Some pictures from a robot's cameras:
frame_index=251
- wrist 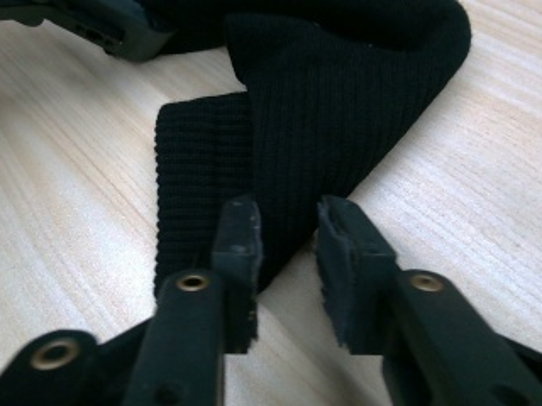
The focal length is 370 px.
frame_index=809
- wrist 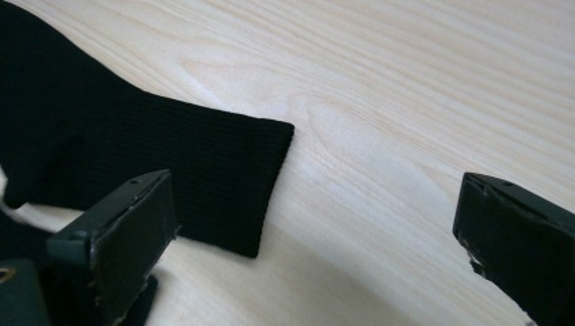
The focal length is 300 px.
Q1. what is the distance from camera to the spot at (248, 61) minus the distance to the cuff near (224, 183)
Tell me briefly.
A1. 3.0 cm more distance.

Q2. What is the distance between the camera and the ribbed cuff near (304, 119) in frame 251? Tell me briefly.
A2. Around 9.8 cm.

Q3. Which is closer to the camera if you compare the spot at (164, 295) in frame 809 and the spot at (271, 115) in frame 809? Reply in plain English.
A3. The spot at (164, 295) in frame 809, by the look of it.

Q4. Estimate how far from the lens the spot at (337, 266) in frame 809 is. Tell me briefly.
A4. Looks like 13.9 cm.

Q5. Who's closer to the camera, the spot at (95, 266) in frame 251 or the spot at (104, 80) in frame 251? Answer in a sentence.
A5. That would be the spot at (95, 266) in frame 251.

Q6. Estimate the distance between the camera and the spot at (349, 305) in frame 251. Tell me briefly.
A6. Estimated at 7.2 cm.

